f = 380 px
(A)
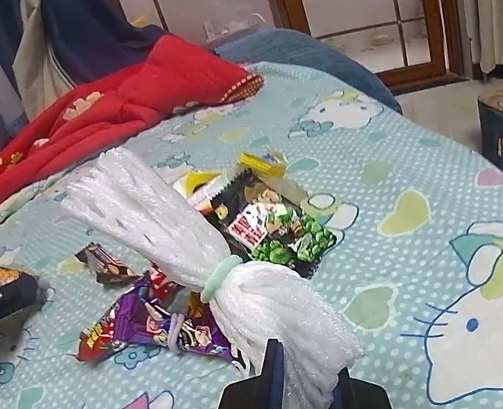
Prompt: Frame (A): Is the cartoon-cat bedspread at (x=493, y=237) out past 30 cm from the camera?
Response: nope

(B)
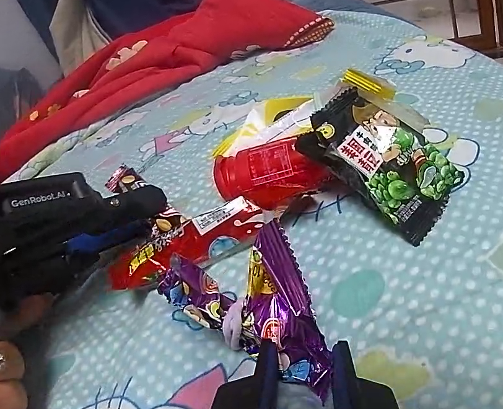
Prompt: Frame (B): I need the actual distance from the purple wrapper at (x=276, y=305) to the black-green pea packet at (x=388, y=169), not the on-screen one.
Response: around 8 cm

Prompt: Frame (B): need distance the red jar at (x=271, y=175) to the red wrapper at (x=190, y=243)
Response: around 5 cm

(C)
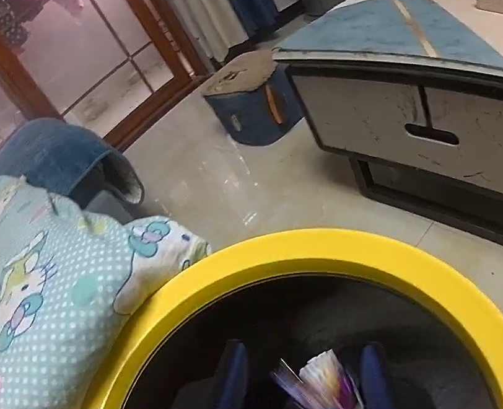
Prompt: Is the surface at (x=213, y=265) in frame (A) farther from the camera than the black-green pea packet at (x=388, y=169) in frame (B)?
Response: nope

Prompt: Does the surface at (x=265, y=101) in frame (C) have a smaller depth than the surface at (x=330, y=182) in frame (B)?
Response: nope

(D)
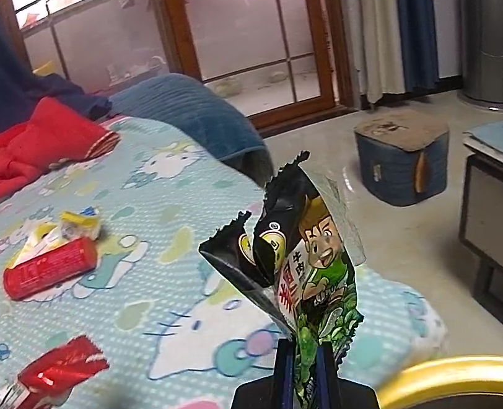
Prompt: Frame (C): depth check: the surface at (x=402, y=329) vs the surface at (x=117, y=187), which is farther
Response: the surface at (x=117, y=187)

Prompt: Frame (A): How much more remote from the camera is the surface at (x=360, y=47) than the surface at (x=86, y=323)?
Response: around 158 cm

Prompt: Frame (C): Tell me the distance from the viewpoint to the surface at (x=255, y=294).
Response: around 25 cm

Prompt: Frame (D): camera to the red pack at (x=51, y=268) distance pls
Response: around 30 cm

